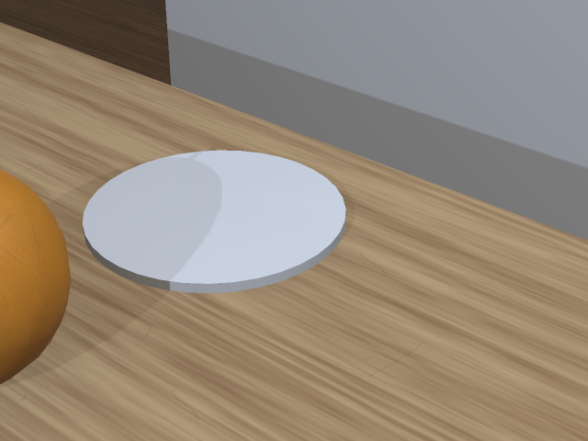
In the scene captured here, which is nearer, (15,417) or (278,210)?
(15,417)

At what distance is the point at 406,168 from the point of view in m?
0.925

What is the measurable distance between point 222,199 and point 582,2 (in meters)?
0.409

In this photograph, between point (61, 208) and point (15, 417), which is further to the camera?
point (61, 208)

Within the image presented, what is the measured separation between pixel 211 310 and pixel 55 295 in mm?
68

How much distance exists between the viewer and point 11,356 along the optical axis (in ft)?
1.079

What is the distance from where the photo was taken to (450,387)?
13.90 inches

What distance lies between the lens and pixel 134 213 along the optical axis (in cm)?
43.8

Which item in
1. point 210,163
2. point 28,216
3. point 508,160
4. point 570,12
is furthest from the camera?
point 508,160

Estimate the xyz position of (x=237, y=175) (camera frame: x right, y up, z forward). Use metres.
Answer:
(-0.023, 0.018, 0.464)

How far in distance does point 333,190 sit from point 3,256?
6.59 inches

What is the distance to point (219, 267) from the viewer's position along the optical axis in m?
0.405

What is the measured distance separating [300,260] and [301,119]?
1.914 feet

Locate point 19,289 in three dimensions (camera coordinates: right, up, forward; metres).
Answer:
(-0.078, -0.020, 0.322)

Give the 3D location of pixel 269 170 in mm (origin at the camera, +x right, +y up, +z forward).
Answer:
(-10, 21, 468)

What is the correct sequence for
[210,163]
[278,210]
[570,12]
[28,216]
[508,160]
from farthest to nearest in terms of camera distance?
[508,160]
[570,12]
[210,163]
[278,210]
[28,216]

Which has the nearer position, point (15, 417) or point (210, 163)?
point (15, 417)

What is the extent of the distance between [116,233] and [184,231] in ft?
0.084

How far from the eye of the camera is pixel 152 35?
2570 millimetres

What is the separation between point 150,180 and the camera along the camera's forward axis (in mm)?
461

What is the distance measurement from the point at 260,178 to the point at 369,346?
11.5 centimetres

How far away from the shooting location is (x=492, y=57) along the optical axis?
82.6 cm

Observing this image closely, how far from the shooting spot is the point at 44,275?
1.084 feet
